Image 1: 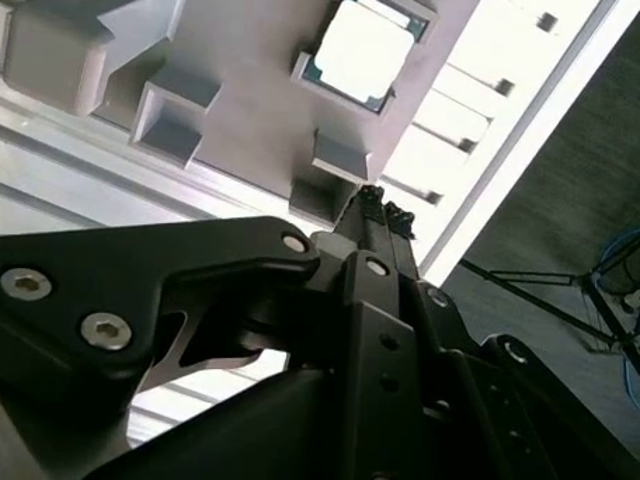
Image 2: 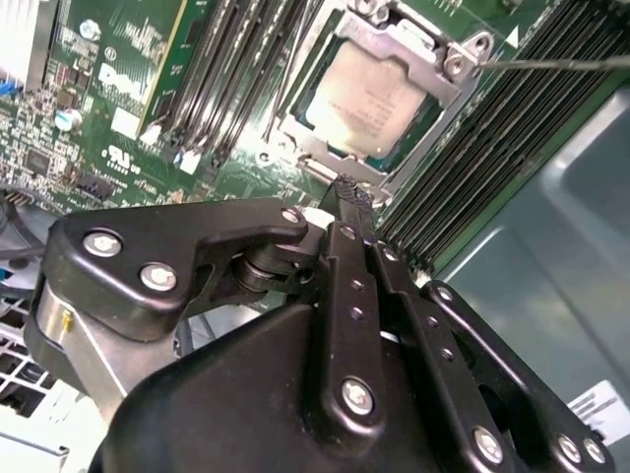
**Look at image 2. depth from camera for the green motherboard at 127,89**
Around 18.2 cm

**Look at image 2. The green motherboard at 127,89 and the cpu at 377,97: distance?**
Around 11.6 cm

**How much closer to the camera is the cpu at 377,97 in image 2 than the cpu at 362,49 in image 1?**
12.2 cm

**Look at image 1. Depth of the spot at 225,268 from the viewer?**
Around 9.7 cm

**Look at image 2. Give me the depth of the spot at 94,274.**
Around 6.4 cm

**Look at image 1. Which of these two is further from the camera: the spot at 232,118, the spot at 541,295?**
The spot at 541,295

